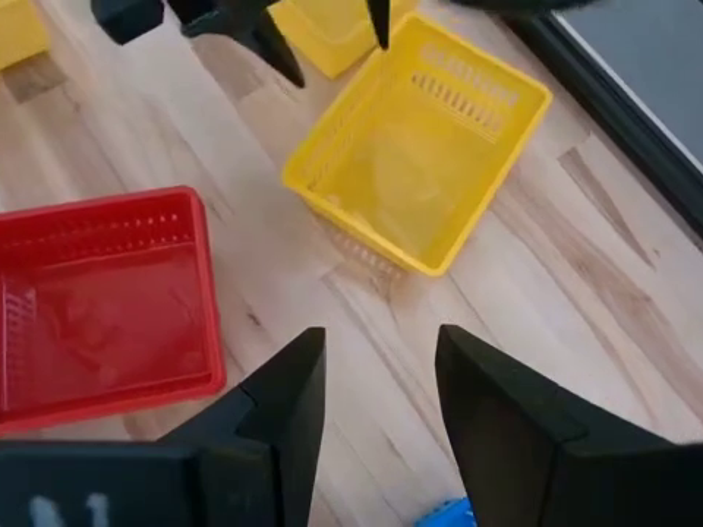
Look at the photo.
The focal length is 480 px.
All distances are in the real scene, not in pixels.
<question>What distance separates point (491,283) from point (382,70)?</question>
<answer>Approximately 16.9cm</answer>
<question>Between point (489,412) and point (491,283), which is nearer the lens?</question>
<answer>Point (489,412)</answer>
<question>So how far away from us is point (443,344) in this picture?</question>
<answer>Approximately 9.9cm</answer>
